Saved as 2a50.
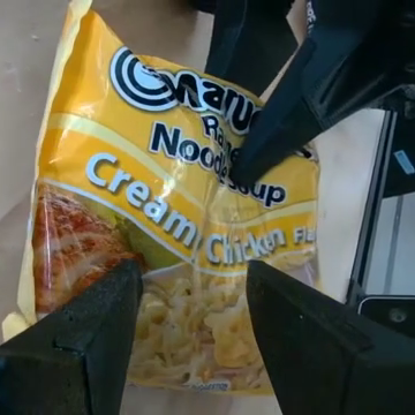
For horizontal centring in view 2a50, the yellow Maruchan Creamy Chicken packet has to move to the right.
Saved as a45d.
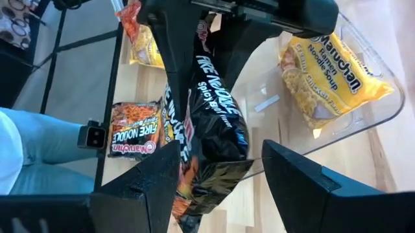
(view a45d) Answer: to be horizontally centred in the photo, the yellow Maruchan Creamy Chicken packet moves left.
